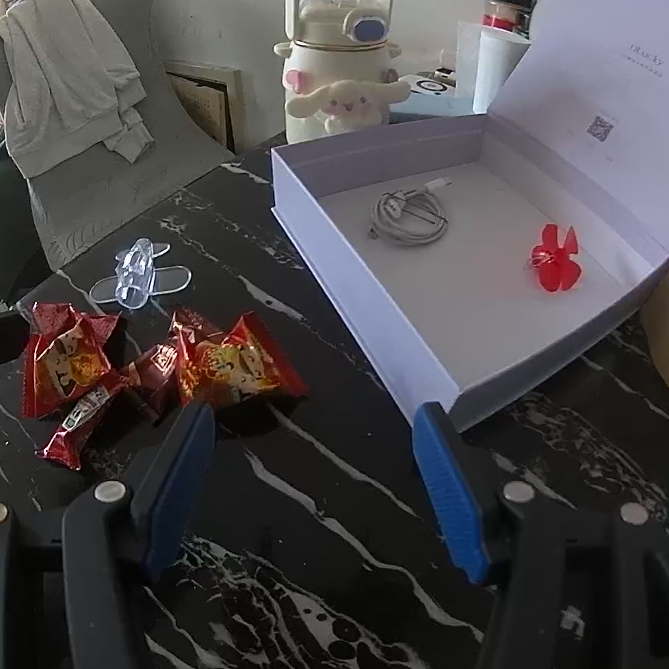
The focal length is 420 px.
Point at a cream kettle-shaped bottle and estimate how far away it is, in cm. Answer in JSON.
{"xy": [339, 79], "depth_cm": 30.1}
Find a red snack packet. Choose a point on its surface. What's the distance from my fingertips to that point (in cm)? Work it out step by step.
Where the fingertips would meet: at (316, 413), depth ≈ 12.9 cm
Red snack packet: at (240, 366), depth ≈ 20.9 cm
Forward = object depth − fingertip depth = 20.9 − 12.9 = 8.0 cm
Right of the fingertips ≈ -3.8 cm
Down from the fingertips ≈ -0.2 cm
Total distance = √(forward² + right² + down²) = √(8.0² + (-3.8)² + (-0.2)²) = 8.9 cm
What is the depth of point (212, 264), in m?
0.300
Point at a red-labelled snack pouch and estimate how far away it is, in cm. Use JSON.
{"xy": [66, 446], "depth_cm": 18.9}
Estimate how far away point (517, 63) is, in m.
0.338
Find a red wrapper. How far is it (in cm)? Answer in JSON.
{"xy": [66, 360], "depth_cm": 21.3}
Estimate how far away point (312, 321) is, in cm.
26.4
